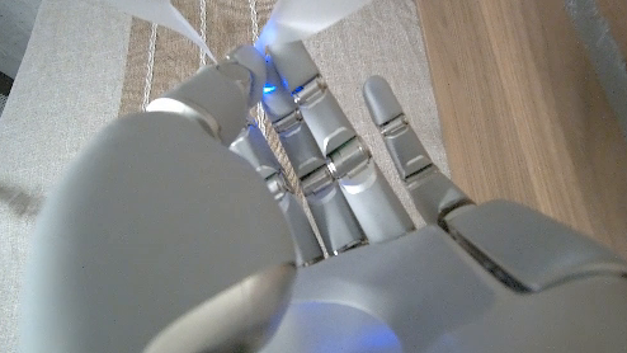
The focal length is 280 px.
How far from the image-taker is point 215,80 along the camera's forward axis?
8.0 centimetres

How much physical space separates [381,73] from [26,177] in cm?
65.5

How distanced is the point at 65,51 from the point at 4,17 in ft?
2.200

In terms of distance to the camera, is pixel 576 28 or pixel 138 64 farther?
pixel 138 64

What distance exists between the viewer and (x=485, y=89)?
318mm

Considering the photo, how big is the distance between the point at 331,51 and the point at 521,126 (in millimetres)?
349

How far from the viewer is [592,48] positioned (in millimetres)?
186

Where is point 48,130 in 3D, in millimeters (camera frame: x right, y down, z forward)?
(-498, -80, 534)

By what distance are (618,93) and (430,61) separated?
0.330 metres

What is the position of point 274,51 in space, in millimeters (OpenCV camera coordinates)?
(-16, -47, 115)

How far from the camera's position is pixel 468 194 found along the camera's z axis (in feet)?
1.227

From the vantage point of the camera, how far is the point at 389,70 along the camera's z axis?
19.62 inches

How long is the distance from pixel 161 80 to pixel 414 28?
486 mm

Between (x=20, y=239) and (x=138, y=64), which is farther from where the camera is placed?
(x=138, y=64)

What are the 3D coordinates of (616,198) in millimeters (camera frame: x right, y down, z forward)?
(191, 13, 178)

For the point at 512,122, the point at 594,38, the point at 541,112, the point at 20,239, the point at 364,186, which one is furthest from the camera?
the point at 20,239

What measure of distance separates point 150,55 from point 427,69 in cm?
53.4

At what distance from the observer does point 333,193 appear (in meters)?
0.110

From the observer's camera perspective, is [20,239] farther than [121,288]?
Yes

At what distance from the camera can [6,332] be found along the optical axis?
0.415 meters

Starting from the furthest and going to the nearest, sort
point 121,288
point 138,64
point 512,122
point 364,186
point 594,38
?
point 138,64 > point 512,122 > point 594,38 > point 364,186 > point 121,288

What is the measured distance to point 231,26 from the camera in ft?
1.862

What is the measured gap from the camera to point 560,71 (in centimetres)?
21.4
